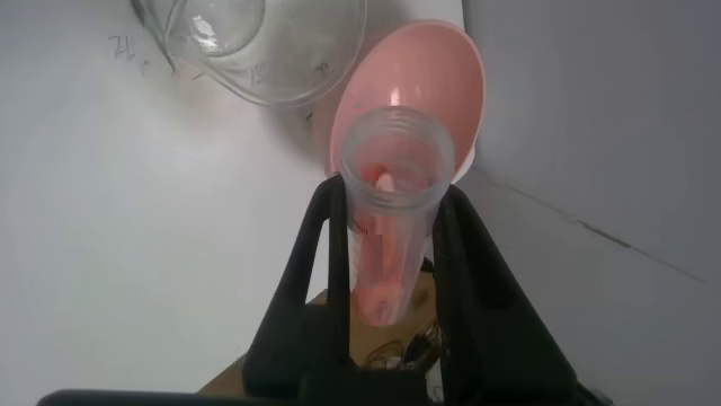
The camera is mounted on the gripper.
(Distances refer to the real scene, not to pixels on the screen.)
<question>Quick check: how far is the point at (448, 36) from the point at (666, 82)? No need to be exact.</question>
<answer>Close to 15 cm.</answer>
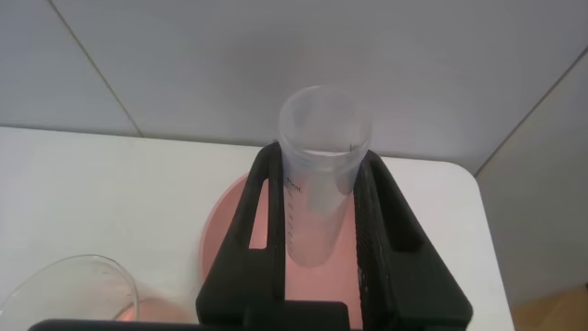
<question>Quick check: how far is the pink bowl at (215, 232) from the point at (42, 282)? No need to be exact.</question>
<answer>Close to 10 cm.</answer>
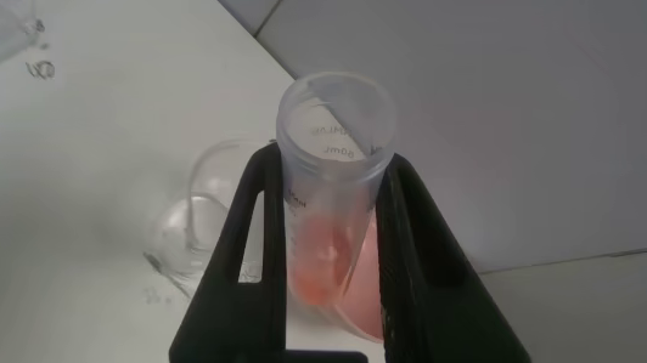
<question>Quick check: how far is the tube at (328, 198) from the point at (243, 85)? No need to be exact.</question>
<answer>Close to 31 cm.</answer>
